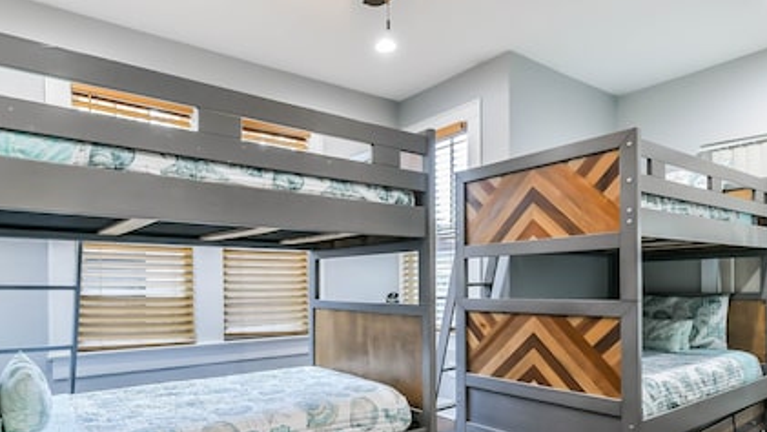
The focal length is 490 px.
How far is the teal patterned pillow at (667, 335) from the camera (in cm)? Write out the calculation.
Edge pixels: (642, 334), (691, 334)
Physical span ~ 36.0 cm
Apparent span = 691 - 642 = 49 px
Distance = focal length * physical span / apparent span = 490 * 36.0 / 49 = 360.0 cm
